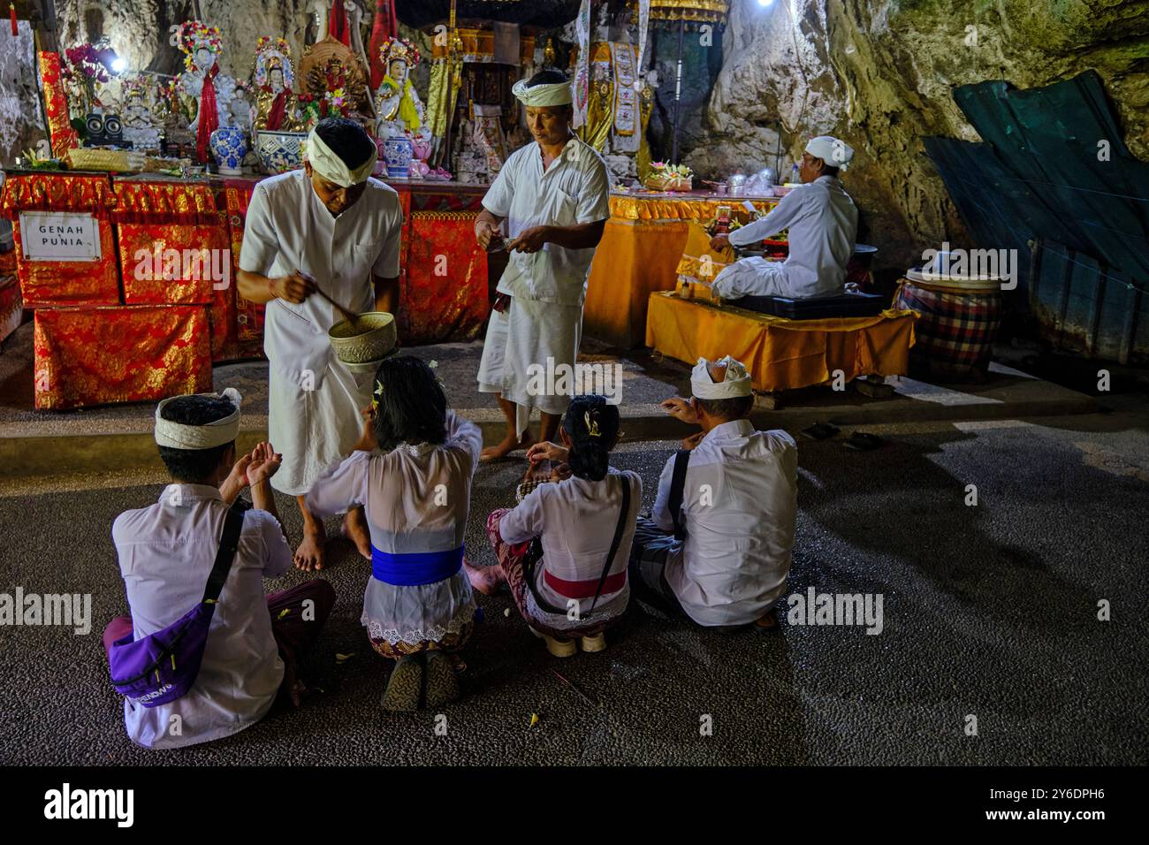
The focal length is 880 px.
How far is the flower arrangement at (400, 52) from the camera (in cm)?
651.2
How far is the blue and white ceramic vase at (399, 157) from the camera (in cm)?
641.4
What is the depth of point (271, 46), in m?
6.172
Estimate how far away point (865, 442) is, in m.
5.328
